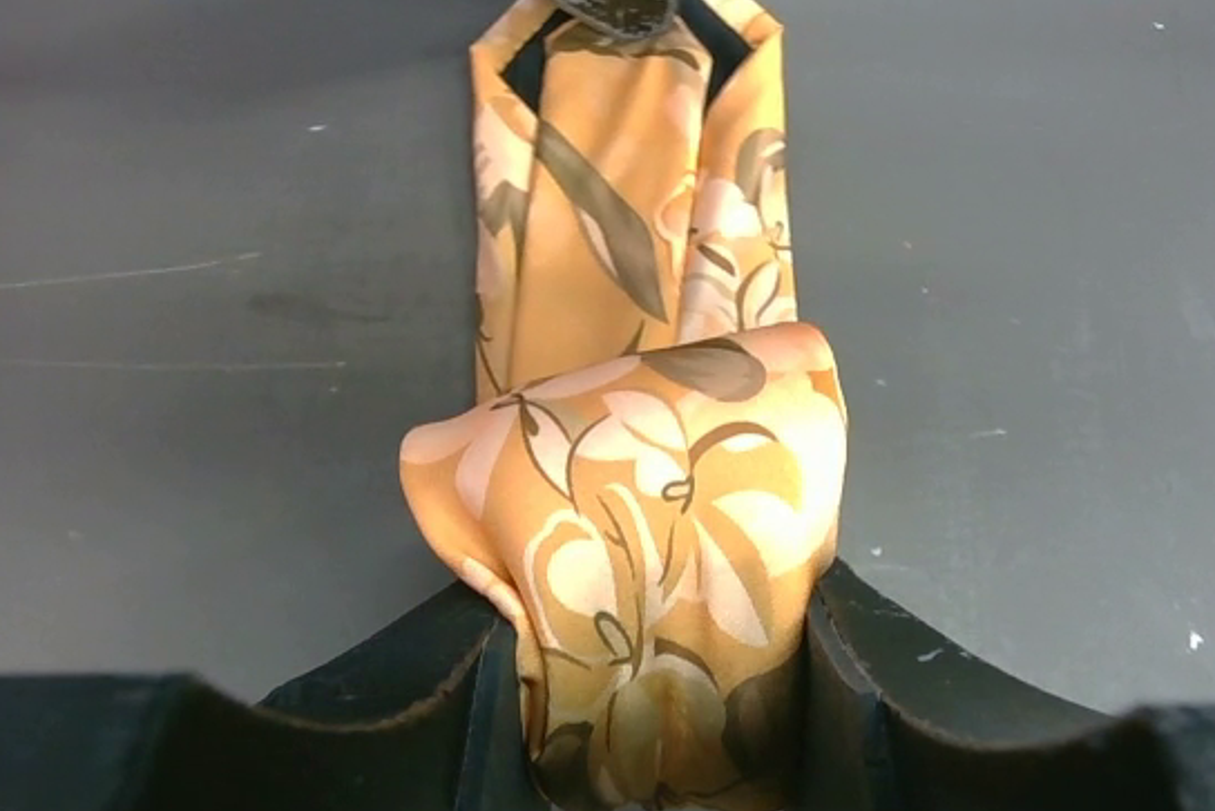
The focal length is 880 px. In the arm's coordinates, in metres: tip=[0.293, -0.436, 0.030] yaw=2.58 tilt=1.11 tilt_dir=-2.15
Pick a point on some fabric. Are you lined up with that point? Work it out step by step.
Fabric: at (637, 483)
Where the gripper would land if lowered straight down: (667, 529)
Offset right in the picture ~ -0.006 m
Offset up in the picture ~ -0.002 m
Picture right, in the arm's axes = (cos(yaw), sin(yaw)) = (cos(2.58), sin(2.58)) = (-0.846, 0.533)
Picture up, in the arm's axes = (-sin(yaw), cos(yaw)) = (-0.533, -0.846)
Move = offset right * picture right + offset up * picture up = -0.006 * (-0.846, 0.533) + (-0.002) * (-0.533, -0.846) = (0.006, -0.002) m
New position = tip + move = (0.293, -0.436) + (0.006, -0.002) = (0.299, -0.438) m
Distance to move = sqrt(0.006**2 + (-0.002)**2) = 0.006 m
Lined up (within 0.02 m)? 0.006 < 0.02, so yes
